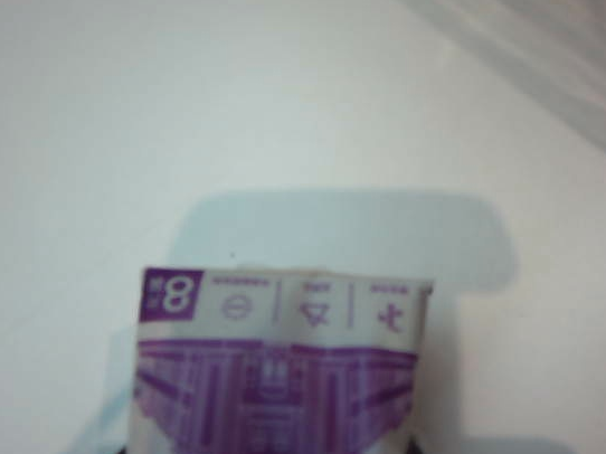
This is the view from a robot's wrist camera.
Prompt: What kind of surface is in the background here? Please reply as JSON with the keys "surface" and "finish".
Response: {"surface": "plain pale surface", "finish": "smooth"}

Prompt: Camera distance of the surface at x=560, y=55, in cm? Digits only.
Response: 14.2

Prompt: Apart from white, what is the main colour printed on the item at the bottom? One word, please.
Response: Purple

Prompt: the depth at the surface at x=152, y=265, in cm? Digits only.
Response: 12.7

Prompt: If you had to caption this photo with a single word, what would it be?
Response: Packet

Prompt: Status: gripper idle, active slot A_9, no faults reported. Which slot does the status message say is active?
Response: Slot A_9

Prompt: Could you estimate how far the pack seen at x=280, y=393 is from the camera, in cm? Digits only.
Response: 8.3

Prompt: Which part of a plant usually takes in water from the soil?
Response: The roots

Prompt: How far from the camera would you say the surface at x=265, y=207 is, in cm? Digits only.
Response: 13.1

